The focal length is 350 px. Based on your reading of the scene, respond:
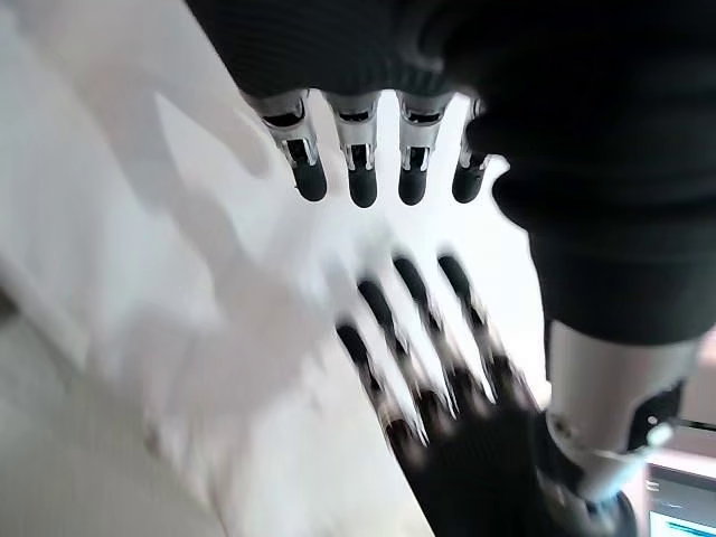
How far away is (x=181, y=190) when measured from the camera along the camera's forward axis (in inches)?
7.89

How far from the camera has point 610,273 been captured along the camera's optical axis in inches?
2.50

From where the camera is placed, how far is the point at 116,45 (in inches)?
6.54

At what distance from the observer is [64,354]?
0.198 metres

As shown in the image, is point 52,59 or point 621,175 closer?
point 621,175

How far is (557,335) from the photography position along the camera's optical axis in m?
0.083

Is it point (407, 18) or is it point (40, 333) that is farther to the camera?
point (40, 333)

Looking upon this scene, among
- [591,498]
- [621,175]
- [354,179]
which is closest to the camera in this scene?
[621,175]

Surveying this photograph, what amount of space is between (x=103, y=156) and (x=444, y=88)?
0.597 feet

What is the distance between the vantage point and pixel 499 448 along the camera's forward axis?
0.605 ft

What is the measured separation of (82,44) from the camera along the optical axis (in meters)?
0.160

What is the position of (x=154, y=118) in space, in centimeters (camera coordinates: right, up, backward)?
(-11.0, 8.9, -18.3)

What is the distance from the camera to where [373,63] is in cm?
7.3

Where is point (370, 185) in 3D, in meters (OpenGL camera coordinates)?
(0.003, 0.053, -0.180)

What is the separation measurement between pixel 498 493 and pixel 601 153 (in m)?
0.181

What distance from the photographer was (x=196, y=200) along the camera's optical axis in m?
0.206

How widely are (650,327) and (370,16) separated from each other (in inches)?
3.05

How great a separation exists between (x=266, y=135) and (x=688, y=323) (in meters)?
0.215

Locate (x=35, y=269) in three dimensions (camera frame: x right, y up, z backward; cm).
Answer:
(-16.9, 1.0, -17.9)

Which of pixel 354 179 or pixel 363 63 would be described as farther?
pixel 354 179

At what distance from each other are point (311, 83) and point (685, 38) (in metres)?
0.069

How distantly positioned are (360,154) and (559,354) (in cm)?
12.0

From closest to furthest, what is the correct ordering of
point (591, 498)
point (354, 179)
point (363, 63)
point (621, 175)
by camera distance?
point (621, 175) → point (363, 63) → point (591, 498) → point (354, 179)
